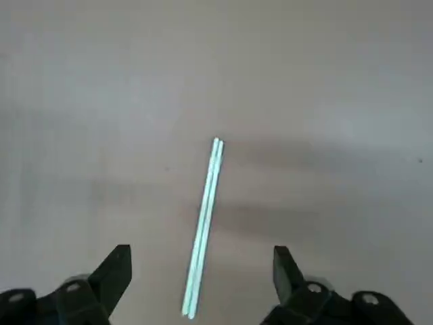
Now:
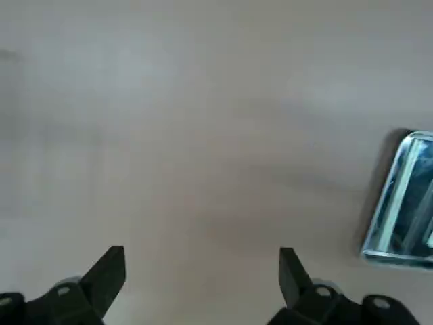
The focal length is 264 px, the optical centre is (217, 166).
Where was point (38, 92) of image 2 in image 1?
[15, 98]
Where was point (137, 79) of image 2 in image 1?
[156, 75]
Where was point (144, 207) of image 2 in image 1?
[162, 265]
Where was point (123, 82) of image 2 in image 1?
[136, 81]
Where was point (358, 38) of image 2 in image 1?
out of view
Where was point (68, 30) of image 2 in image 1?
[61, 10]
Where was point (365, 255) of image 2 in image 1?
out of view
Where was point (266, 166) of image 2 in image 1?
[346, 200]
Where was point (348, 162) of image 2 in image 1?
out of view
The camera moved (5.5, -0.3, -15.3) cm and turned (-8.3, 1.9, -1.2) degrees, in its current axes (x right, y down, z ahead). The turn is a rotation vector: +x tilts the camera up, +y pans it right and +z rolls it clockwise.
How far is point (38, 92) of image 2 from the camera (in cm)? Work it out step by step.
In image 1: (15, 98)
Lens distortion: small
With the camera's turn undone = (15, 98) rotated by (8.3, -1.9, 1.2) degrees = (-8, 48)
Disparity in x = -8 - 38 = -46 px
Pixels from centre = -8 - 217 = -225 px
Depth = (focal length * move right - pixels from centre * move ahead) / disparity = (264 * 5.5 - (-225) * (-15.3)) / (-46) = (1452 - 3442.5) / (-46) = -1990.5 / (-46) = 43.3 cm
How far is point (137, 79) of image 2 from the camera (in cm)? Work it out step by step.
In image 1: (156, 75)
Lens distortion: small
With the camera's turn undone = (156, 75) rotated by (8.3, -1.9, 1.2) degrees = (145, 27)
Disparity in y = 27 - 79 = -52 px
Pixels from centre = 27 - 166 = -139 px
Depth = (focal length * move down - pixels from centre * move ahead) / disparity = (264 * (-0.3) - (-139) * (-15.3)) / (-52) = (-79.2 - 2126.7) / (-52) = -2205.9 / (-52) = 42.4 cm
